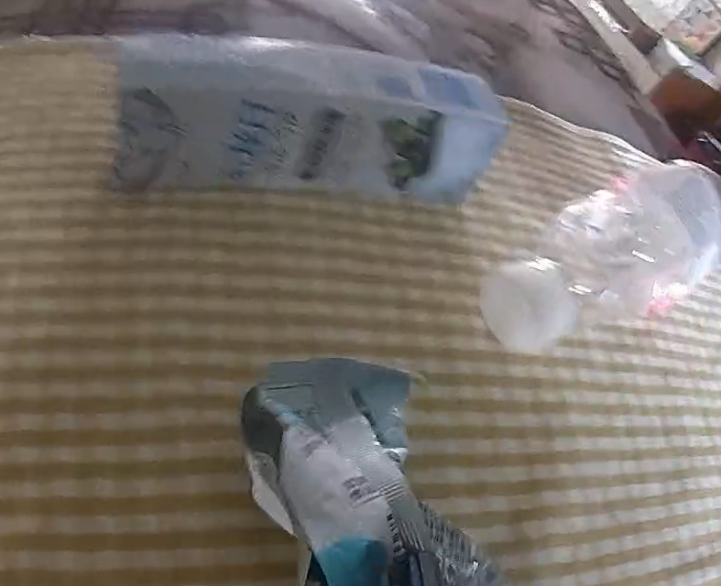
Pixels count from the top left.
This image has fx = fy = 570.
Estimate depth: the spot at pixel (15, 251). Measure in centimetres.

The distance from the camera to the spot at pixel (15, 251) comes out to 16.5 centimetres.

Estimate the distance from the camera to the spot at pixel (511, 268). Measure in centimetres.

The scene depth at the spot at pixel (511, 268) is 19.7 centimetres.

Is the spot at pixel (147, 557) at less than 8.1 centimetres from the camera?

No.

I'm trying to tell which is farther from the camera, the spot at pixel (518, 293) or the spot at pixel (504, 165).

Comparing the spot at pixel (504, 165) and the spot at pixel (518, 293), the more distant object is the spot at pixel (504, 165).

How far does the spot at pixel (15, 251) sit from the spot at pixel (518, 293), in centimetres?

The real-world distance between the spot at pixel (518, 293) and the spot at pixel (15, 251) is approximately 17.2 centimetres.

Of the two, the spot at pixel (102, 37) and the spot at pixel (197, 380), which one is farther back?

Between the spot at pixel (197, 380) and the spot at pixel (102, 37), the one that lies farther from the camera is the spot at pixel (102, 37).

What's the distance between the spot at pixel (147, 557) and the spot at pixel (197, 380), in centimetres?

As the crow flies, the spot at pixel (147, 557) to the spot at pixel (197, 380) is 5.3 centimetres.

